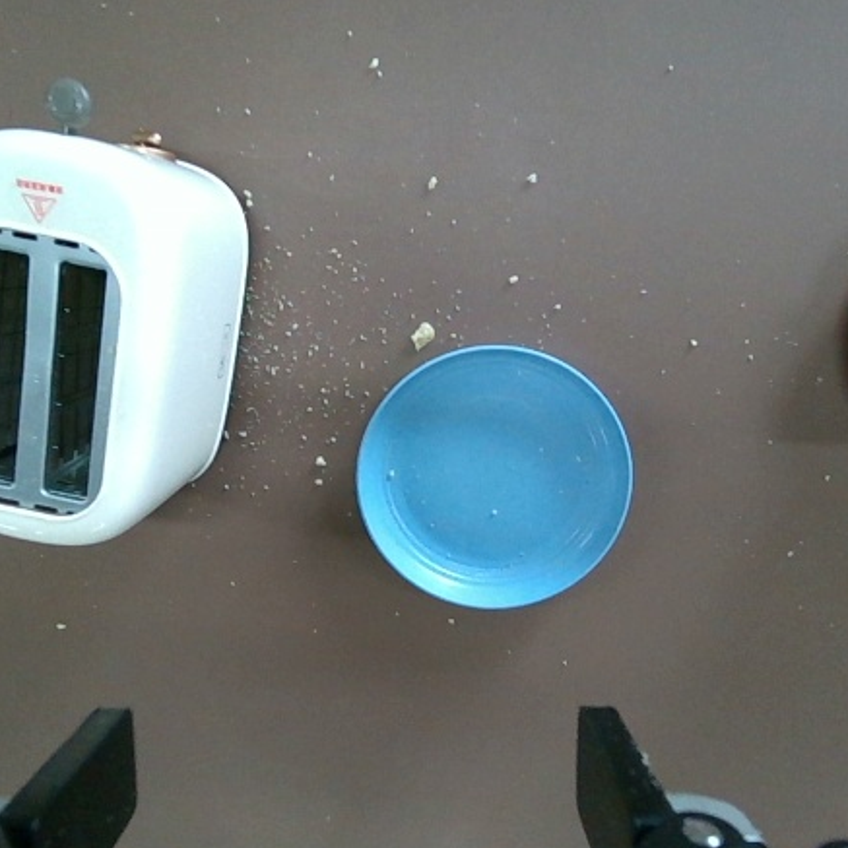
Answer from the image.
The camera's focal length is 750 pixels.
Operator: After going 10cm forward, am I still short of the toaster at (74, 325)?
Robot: Yep
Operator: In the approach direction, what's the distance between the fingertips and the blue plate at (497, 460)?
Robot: 39.5cm
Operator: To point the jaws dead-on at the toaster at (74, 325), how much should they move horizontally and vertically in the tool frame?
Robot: Left by 17.1cm; up by 10.3cm
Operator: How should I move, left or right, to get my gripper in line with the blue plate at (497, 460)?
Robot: Right
